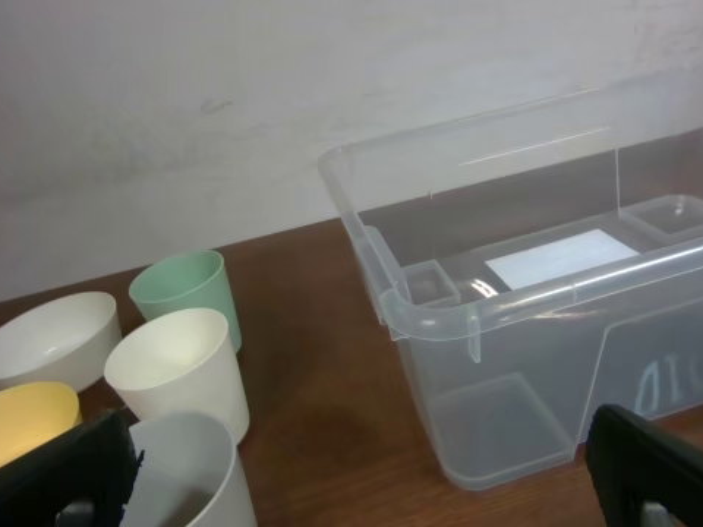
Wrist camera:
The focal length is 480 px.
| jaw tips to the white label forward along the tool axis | 338 mm |
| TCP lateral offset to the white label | right 211 mm |
